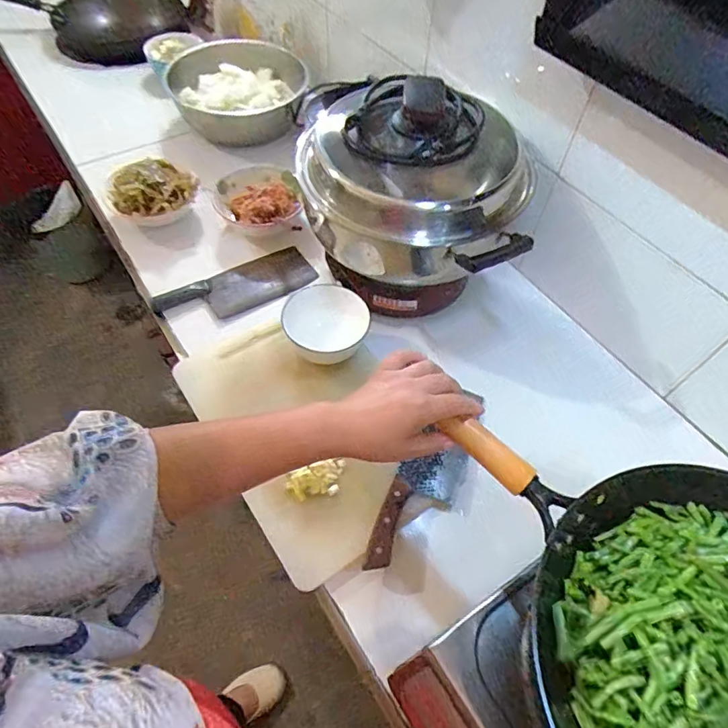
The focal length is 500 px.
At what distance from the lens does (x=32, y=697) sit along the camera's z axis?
0.734 feet

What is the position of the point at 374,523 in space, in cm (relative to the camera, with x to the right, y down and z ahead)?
(1.3, 20.6, 64.1)

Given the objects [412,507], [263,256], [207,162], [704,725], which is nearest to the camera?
[704,725]

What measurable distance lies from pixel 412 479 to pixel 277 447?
0.944 feet

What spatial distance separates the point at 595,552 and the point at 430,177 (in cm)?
55.0

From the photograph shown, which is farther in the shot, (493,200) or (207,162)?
(207,162)

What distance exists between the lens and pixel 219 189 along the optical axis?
3.156 ft

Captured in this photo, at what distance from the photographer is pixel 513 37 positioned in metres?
0.93

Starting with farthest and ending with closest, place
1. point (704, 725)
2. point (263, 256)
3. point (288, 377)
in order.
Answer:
1. point (263, 256)
2. point (288, 377)
3. point (704, 725)

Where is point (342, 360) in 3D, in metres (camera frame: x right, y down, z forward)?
(-0.032, -0.005, 0.761)

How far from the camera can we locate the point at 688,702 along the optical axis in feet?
1.30

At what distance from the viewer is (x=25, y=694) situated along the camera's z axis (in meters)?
0.22

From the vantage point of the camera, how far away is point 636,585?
0.44 metres

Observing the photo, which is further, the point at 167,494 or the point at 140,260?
the point at 140,260

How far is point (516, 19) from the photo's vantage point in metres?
0.90

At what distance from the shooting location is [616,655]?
1.367 feet

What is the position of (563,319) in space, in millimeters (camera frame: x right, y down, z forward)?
(321, -72, 800)

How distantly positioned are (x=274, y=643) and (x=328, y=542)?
747 millimetres

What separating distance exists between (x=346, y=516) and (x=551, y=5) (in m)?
0.66

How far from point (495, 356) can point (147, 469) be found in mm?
609

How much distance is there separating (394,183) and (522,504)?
1.649 feet

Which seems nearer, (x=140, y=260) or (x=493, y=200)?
(x=493, y=200)

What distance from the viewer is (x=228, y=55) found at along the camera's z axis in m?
1.12
